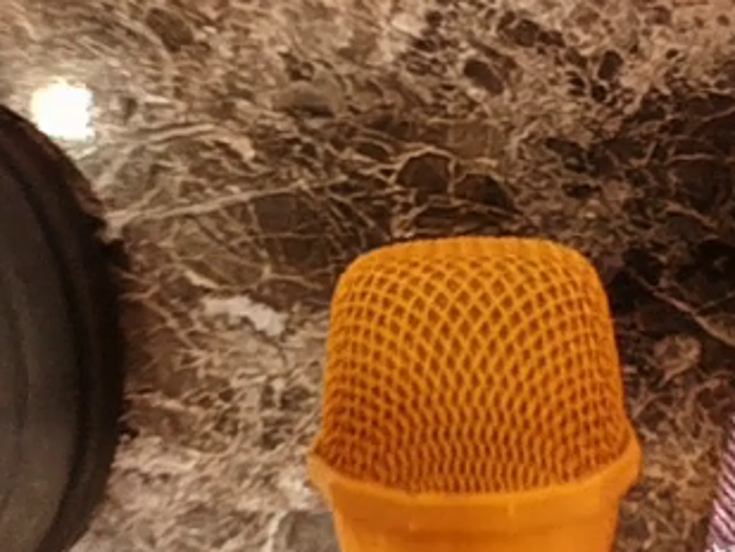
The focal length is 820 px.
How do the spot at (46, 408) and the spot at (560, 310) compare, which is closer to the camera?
spot at (560, 310)
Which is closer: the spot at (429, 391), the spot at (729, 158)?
spot at (429, 391)
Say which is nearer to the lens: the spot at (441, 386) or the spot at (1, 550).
spot at (441, 386)
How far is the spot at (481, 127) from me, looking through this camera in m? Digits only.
0.143
